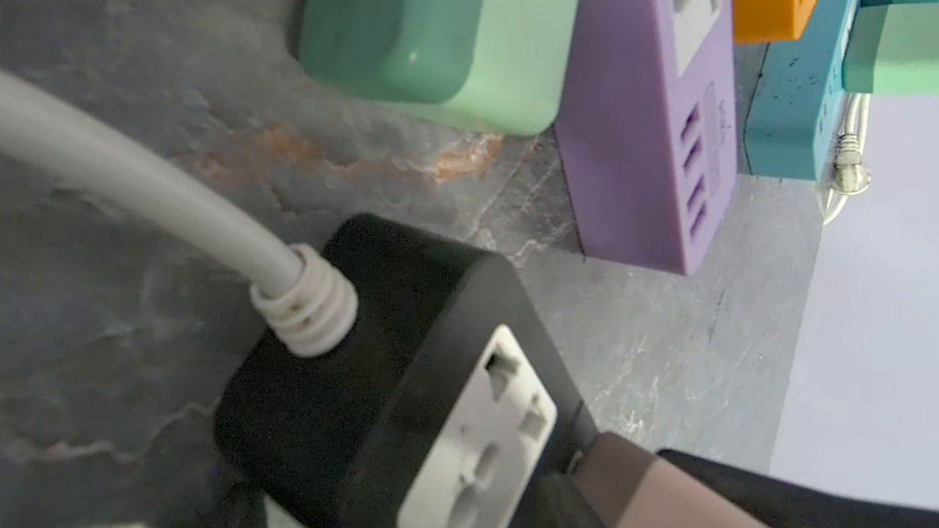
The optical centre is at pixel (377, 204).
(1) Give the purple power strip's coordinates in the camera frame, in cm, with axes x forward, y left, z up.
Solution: 13.4, -6.3, 1.8
